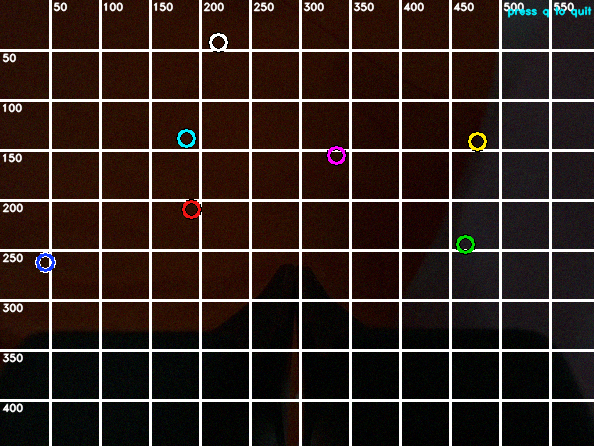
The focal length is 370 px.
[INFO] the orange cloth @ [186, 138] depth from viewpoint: 20.9 centimetres
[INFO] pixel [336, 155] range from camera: 21.7 centimetres
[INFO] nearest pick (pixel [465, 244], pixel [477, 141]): pixel [465, 244]
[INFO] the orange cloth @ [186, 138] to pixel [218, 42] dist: 5.5 centimetres
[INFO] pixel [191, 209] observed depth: 22.5 centimetres
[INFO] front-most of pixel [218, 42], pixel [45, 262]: pixel [218, 42]
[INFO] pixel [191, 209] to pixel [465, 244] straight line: 15.4 centimetres
